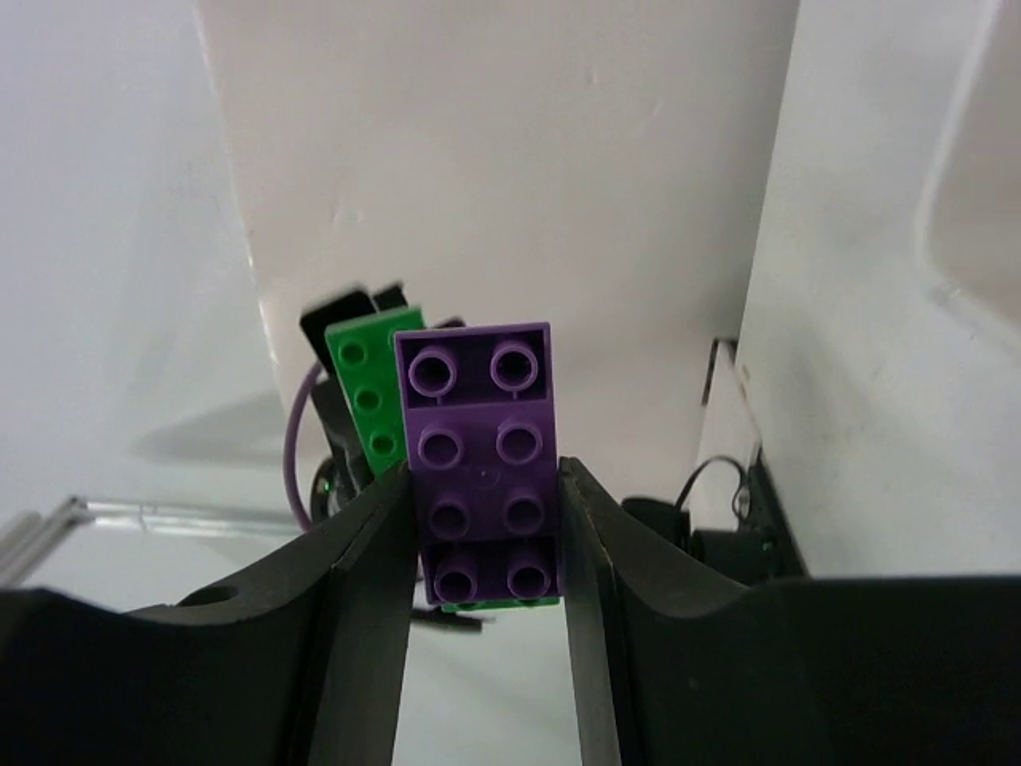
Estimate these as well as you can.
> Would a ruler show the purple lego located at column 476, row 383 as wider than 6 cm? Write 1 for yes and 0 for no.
0
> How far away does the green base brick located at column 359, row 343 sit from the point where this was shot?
approximately 20.0 cm
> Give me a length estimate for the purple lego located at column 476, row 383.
approximately 5.9 cm
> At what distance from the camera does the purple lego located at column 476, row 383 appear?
approximately 13.1 cm
